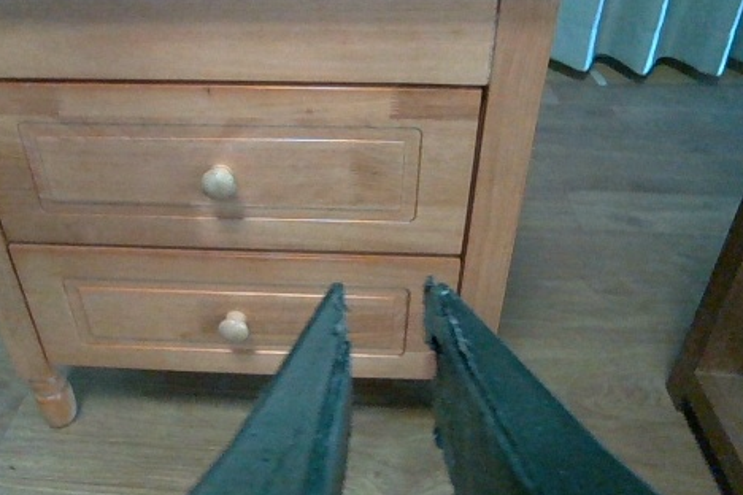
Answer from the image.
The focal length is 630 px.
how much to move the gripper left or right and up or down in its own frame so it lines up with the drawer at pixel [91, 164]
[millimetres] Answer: Go 183 mm to the left and 172 mm down.
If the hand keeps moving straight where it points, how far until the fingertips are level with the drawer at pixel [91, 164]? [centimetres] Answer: Around 33.1 cm forward.
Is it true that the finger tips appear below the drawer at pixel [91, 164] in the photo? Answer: Yes.
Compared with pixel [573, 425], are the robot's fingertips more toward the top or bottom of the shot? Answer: The robot's fingertips are closer to the top edge than pixel [573, 425].
